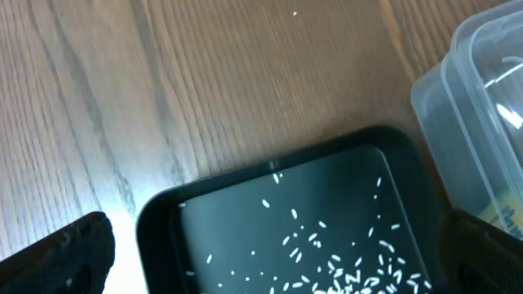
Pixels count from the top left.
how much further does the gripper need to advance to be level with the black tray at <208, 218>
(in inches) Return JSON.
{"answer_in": 4.9}
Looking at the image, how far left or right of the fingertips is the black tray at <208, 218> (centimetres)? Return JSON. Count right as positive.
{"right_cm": -4.6}
